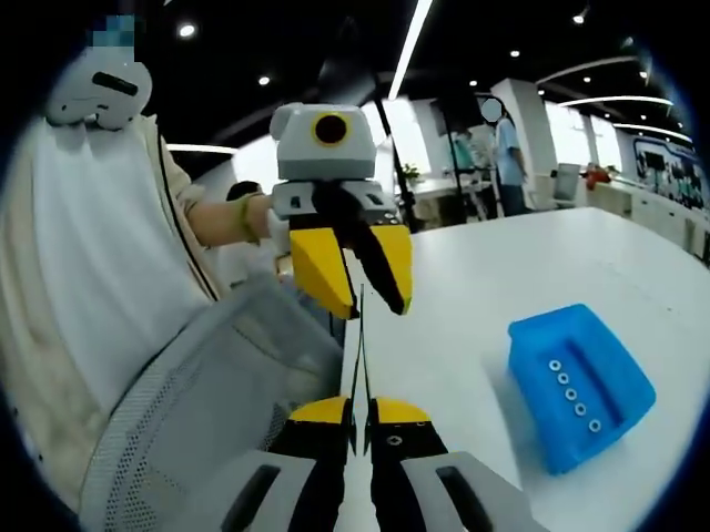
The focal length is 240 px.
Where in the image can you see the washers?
[571, 392]

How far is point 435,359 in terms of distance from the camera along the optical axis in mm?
267

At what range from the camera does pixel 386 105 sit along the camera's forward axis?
3.478m

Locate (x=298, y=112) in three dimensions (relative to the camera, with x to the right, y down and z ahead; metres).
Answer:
(-0.043, -0.124, 0.131)

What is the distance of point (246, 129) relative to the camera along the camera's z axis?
317.0cm

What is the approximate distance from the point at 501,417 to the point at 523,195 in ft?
7.023

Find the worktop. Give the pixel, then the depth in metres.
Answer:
[499, 267], 0.419 metres

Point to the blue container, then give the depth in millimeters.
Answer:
[531,382], 160 millimeters

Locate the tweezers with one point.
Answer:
[361,347]

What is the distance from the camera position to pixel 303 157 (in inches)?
5.88

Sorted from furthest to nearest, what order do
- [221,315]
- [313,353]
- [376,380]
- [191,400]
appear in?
1. [313,353]
2. [376,380]
3. [221,315]
4. [191,400]

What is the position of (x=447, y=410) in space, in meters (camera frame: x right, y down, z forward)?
(0.090, 0.127, 0.199)

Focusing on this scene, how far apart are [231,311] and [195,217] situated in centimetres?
18.0

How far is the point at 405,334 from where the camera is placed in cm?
32.7

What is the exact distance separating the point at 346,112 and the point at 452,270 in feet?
1.295

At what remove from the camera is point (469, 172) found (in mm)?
1511

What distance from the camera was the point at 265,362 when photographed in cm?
24.1

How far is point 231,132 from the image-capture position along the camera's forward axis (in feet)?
10.134

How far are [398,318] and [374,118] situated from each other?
4416 millimetres

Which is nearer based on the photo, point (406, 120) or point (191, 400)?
point (191, 400)

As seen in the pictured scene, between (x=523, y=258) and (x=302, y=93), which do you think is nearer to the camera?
(x=523, y=258)
